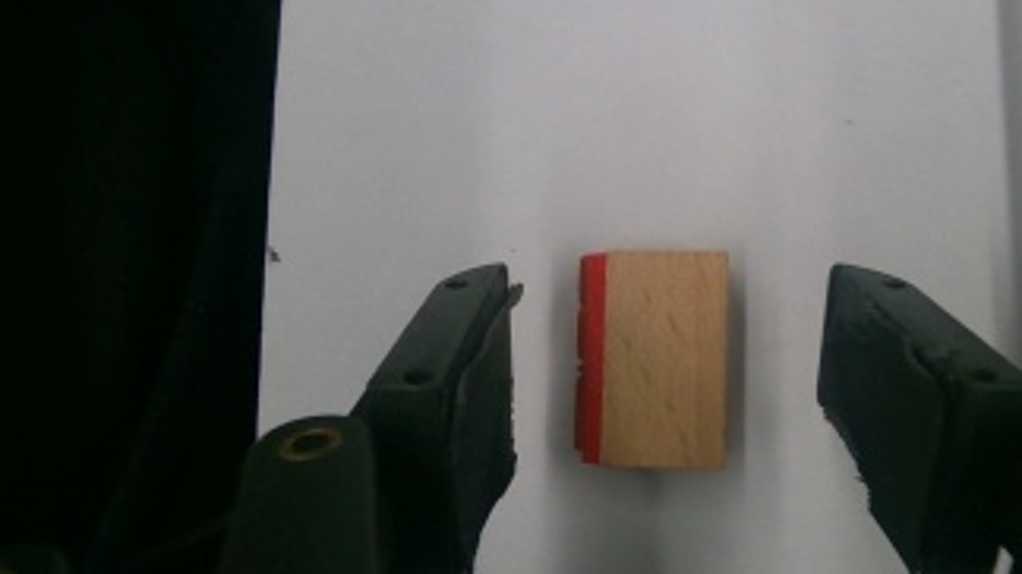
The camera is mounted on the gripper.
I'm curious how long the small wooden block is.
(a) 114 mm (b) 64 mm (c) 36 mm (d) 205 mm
c
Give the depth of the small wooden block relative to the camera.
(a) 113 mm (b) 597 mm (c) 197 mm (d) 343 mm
a
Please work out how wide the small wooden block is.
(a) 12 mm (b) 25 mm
b
